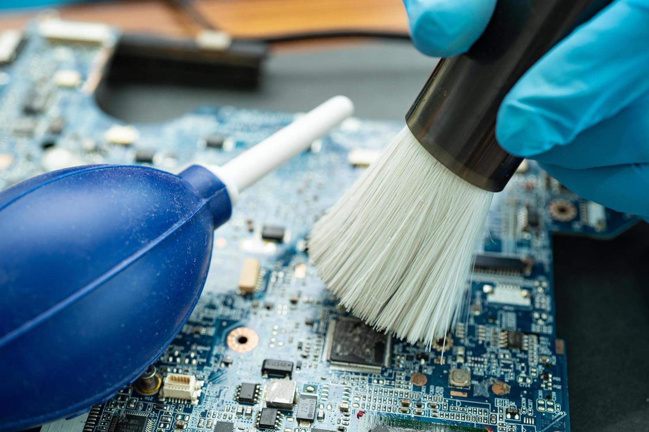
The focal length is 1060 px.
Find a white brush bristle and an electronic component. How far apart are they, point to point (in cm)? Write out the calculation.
White brush bristle: at (402, 241), depth ≈ 24.0 cm
Electronic component: at (357, 346), depth ≈ 25.3 cm
Difference in the image plane ≈ 2.7 cm
Depth difference = 25.3 - 24.0 = 1.3 cm
Distance = √(difference in the image plane² + depth difference²) = √(2.7² + 1.3²) = 3.0 cm
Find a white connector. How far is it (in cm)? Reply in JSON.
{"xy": [182, 388], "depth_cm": 24.3}
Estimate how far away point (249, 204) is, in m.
0.287
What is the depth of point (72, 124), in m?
0.309
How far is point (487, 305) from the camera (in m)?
0.265
